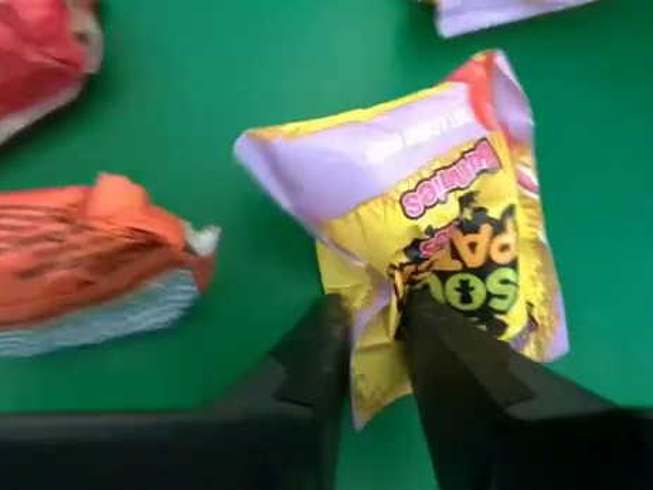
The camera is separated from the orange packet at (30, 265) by 7.5cm.
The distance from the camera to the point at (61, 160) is 10.2cm.
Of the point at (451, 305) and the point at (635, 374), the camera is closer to the point at (451, 305).
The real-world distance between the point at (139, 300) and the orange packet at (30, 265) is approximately 1.9cm.
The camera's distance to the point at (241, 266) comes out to 10.7cm.
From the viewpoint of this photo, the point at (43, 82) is 9.4cm away.
